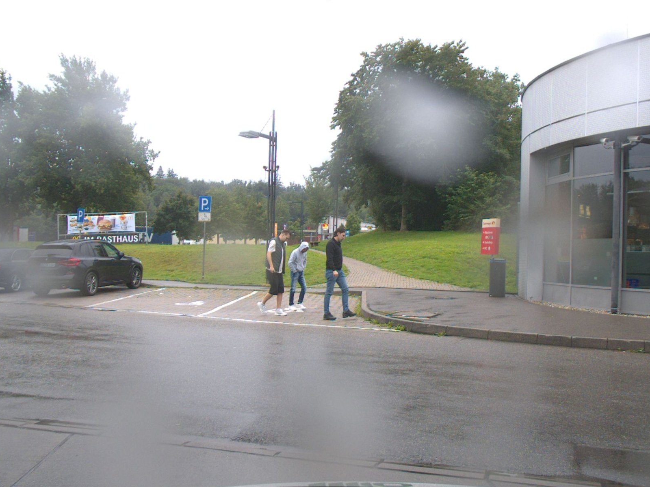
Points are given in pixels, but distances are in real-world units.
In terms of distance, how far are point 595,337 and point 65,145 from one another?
49792 millimetres

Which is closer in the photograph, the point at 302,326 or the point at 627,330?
the point at 627,330

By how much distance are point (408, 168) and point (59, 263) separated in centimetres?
2880

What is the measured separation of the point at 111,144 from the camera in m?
53.3

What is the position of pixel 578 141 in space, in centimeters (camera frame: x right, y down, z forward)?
(588, -225, 1518)

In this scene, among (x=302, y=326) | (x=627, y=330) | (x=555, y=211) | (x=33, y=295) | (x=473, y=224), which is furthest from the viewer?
(x=473, y=224)

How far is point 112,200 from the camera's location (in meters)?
62.0

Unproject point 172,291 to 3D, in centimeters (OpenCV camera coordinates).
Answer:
(-498, 149, 2146)

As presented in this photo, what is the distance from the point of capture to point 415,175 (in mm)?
50445

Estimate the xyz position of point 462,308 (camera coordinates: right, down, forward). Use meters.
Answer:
(3.01, 1.35, 14.38)

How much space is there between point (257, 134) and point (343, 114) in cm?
2230

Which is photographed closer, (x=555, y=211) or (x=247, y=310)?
(x=247, y=310)

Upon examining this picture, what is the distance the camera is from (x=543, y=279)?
16.9 meters

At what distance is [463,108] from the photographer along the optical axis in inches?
1646

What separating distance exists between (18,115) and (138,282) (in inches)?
1477

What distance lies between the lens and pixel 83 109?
53044mm

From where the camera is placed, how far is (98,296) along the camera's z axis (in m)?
20.3

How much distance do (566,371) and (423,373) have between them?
1790 millimetres

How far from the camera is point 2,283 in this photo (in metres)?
21.3

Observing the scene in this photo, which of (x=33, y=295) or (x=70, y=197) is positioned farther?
(x=70, y=197)

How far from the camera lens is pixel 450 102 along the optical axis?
143ft

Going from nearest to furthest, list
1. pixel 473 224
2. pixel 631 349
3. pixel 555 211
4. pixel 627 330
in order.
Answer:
pixel 631 349 → pixel 627 330 → pixel 555 211 → pixel 473 224

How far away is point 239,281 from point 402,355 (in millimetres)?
16085
